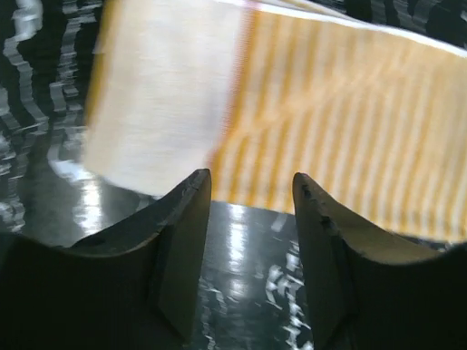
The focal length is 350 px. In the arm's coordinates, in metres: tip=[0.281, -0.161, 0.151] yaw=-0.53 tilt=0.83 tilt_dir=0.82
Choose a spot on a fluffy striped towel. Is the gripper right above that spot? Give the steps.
Fluffy striped towel: pixel (261, 92)
Where the gripper would land: (214, 151)
Error right in the picture ≈ 0.037 m
Error up in the picture ≈ 0.046 m
Picture right, in the arm's axes = (cos(yaw), sin(yaw)) = (cos(-0.53), sin(-0.53)) = (0.863, -0.506)
Picture up, in the arm's axes = (-sin(yaw), cos(yaw)) = (0.506, 0.863)
Move = error right × picture right + error up × picture up = 0.037 × (0.863, -0.506) + 0.046 × (0.506, 0.863) = (0.055, 0.021) m
New position = tip + move = (0.281, -0.161) + (0.055, 0.021) = (0.336, -0.140) m
Distance to move = √(0.055² + 0.021²) = 0.059 m
Lined up (within 0.02 m)? 0.059 ≥ 0.02, so no
